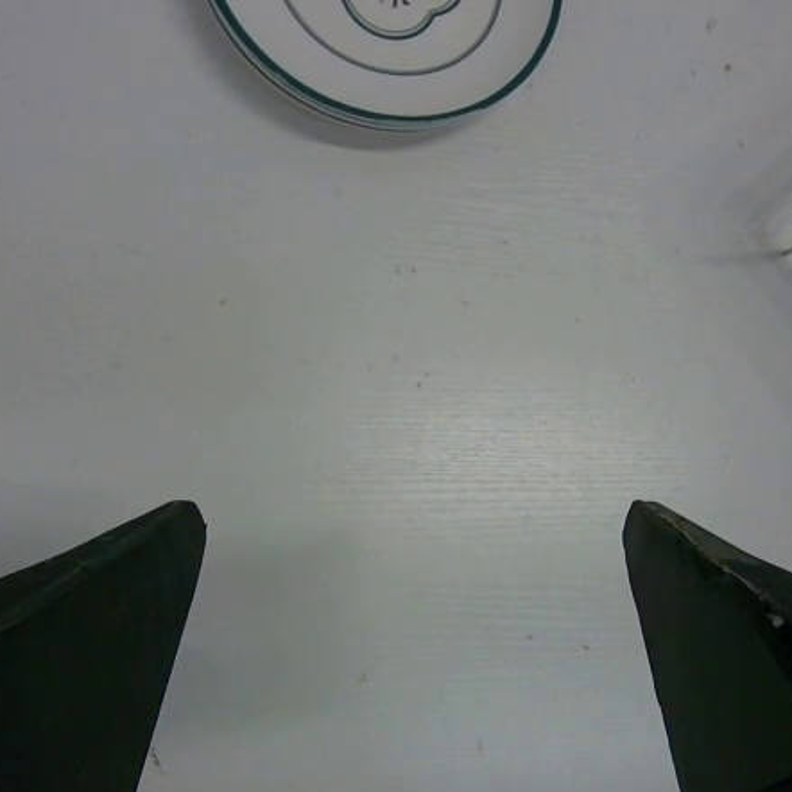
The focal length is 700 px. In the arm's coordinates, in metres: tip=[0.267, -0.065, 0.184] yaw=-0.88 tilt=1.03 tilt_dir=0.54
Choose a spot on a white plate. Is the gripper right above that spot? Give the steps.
White plate: at (386, 63)
Where the gripper would land: (332, 522)
Gap right in the picture: about 0.021 m
Gap up in the picture: about 0.219 m
Picture right, in the arm's axes = (cos(yaw), sin(yaw)) = (cos(-0.88), sin(-0.88)) = (0.637, -0.771)
Picture up, in the arm's axes = (-sin(yaw), cos(yaw)) = (0.771, 0.637)
Move = gap right * picture right + gap up * picture up = 0.021 * (0.637, -0.771) + 0.219 * (0.771, 0.637) = (0.182, 0.123) m
New position = tip + move = (0.267, -0.065) + (0.182, 0.123) = (0.449, 0.058) m
Length of the move = sqrt(0.182^2 + 0.123^2) = 0.220 m
Lined up (within 0.02 m)? 0.220 >= 0.02, so no
